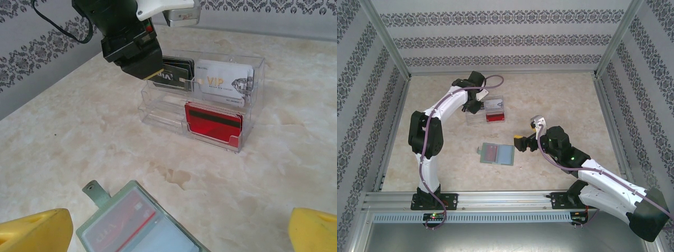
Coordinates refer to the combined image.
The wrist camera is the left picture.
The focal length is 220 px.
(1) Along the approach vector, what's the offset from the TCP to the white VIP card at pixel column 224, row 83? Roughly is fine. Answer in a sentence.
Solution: The approach-axis offset between the TCP and the white VIP card at pixel column 224, row 83 is 26cm.
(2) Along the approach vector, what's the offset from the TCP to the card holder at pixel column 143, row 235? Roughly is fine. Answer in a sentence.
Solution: The approach-axis offset between the TCP and the card holder at pixel column 143, row 235 is 12cm.
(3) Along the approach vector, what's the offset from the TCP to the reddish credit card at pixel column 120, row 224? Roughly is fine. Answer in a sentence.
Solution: The approach-axis offset between the TCP and the reddish credit card at pixel column 120, row 224 is 14cm.
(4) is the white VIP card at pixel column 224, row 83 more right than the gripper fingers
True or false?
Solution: True.
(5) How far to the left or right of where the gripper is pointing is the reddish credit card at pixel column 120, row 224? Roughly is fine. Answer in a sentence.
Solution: To line the gripper up with the reddish credit card at pixel column 120, row 224, it needs to move 8cm to the left.
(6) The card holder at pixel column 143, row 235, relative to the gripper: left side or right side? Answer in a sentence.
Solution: With respect to the fingers, the card holder at pixel column 143, row 235 is located on the left.
